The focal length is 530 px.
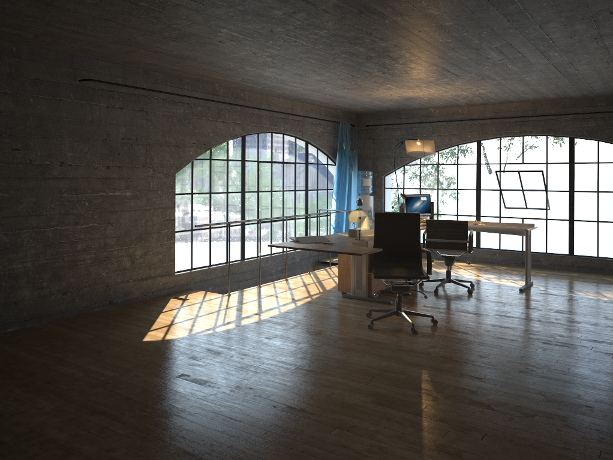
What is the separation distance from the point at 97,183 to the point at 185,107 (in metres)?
1.47

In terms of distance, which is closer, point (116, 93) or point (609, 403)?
point (609, 403)

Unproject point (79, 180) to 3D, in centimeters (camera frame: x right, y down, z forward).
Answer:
(-220, -48, 512)

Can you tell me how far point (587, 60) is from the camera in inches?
201

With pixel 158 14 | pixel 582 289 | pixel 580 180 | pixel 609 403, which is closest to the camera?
pixel 609 403

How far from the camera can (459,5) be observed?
11.3 feet

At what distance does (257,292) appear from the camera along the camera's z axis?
630cm

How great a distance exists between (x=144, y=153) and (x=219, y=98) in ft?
4.56

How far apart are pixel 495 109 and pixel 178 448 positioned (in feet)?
23.6

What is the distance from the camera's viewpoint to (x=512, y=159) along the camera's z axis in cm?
2147

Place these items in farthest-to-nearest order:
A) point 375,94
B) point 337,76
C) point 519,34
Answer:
1. point 375,94
2. point 337,76
3. point 519,34

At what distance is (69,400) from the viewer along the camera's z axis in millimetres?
3297

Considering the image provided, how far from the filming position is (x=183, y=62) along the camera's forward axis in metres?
5.24

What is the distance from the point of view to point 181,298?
19.7 feet

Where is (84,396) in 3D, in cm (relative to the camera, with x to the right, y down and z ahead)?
(-136, 101, 335)

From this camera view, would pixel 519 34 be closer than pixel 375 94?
Yes

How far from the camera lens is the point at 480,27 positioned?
3.98 meters

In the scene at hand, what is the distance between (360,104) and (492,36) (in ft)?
13.6

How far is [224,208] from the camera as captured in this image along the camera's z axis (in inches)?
1514

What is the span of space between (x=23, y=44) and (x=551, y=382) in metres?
4.99

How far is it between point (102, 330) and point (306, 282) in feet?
9.23

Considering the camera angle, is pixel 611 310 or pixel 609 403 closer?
pixel 609 403

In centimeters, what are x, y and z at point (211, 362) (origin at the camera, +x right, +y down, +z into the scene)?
(-69, 96, 396)
